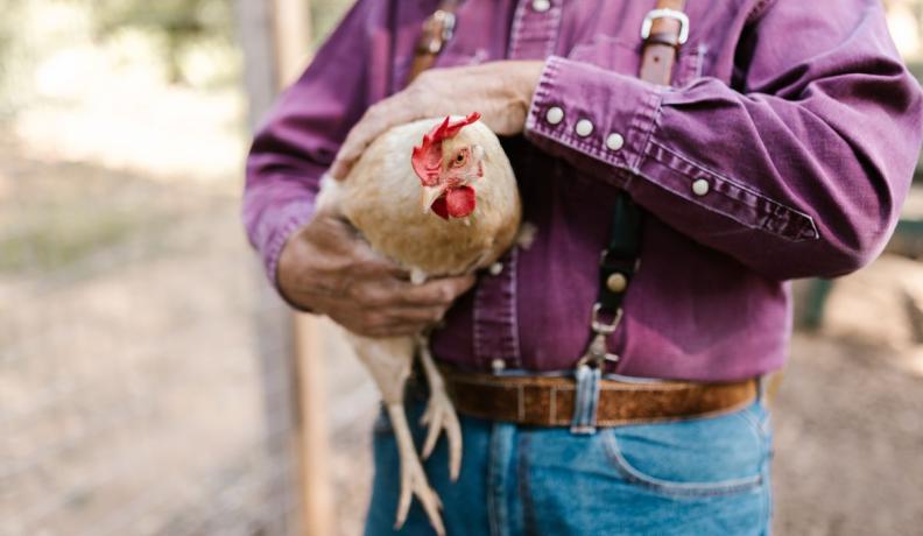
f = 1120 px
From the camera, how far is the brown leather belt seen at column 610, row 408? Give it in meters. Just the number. 0.898
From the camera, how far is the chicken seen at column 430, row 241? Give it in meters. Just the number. 0.867
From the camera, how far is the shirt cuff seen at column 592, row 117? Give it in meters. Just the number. 0.816
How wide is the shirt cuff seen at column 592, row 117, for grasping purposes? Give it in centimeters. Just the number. 7.3
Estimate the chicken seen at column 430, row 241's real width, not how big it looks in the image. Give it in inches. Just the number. 5.7
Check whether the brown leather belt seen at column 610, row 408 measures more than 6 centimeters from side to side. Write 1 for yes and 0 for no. 0
